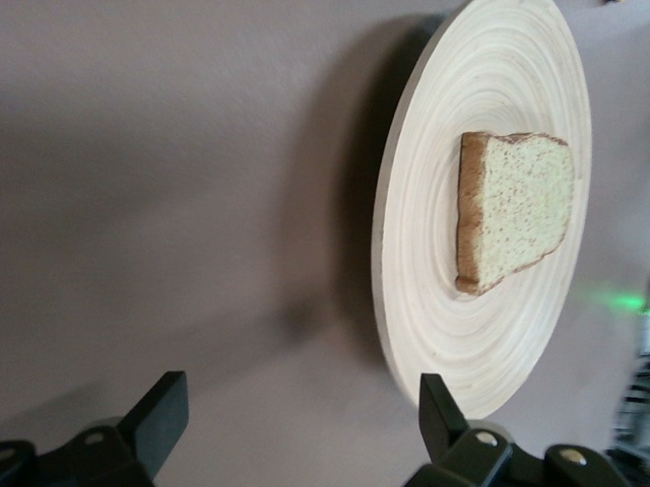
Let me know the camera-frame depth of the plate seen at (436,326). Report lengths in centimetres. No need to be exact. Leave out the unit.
27
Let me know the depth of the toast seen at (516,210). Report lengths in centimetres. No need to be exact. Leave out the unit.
30
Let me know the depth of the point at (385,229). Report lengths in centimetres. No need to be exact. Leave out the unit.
20
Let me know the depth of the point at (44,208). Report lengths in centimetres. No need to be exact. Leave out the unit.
13
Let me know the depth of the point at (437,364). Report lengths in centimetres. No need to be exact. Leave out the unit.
27
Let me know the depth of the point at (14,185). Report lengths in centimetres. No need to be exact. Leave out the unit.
13
